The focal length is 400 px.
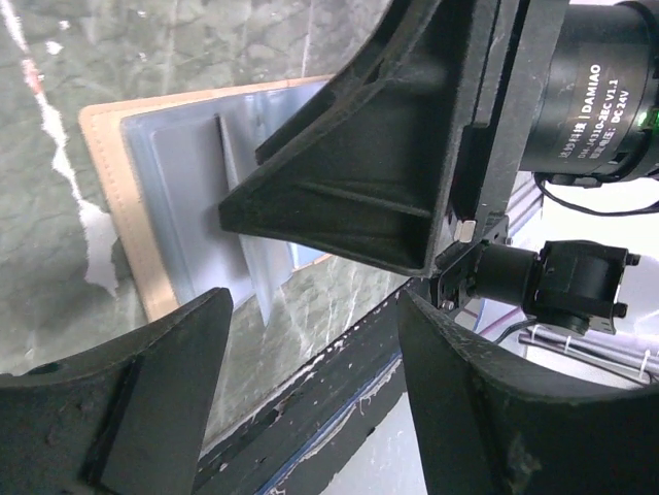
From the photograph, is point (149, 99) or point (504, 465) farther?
point (149, 99)

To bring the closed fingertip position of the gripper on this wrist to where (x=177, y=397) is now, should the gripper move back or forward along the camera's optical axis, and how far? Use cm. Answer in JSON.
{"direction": "back", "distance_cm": 4.6}

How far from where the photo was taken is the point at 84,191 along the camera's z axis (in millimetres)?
150

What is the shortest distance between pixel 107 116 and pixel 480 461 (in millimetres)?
162

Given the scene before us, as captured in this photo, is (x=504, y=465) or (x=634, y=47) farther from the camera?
(x=634, y=47)

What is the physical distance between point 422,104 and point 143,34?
0.114m

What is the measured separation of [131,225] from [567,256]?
37.5 centimetres

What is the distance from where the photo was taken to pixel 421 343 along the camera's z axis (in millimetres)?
123

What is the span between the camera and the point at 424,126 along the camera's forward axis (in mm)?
121

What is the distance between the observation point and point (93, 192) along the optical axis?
15.2 centimetres

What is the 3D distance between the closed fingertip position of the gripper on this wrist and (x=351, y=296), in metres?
0.150

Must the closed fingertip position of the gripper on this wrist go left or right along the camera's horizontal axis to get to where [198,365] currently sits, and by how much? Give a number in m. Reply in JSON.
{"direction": "left", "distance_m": 0.040}

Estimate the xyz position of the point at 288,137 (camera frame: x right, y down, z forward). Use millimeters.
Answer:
(-19, -53, 189)

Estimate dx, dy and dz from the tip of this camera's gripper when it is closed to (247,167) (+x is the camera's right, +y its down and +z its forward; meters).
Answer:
(-0.042, -0.060, 0.054)

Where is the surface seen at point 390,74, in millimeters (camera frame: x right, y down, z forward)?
(16, -46, 106)

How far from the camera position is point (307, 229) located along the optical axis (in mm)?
149

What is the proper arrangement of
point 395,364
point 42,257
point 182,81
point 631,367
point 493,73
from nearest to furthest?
point 493,73 < point 42,257 < point 182,81 < point 395,364 < point 631,367

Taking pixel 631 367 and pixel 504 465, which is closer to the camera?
pixel 504 465

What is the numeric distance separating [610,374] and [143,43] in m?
0.789

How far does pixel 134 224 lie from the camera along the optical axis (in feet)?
0.543

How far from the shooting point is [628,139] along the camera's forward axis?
13.0cm

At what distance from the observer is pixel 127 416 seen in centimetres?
7.6

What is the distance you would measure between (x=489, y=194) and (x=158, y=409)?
0.375ft

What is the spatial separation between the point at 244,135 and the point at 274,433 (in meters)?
0.185

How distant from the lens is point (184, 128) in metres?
0.175

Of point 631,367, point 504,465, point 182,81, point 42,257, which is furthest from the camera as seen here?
point 631,367

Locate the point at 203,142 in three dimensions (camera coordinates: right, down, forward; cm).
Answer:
(-5.7, -4.9, 18.2)
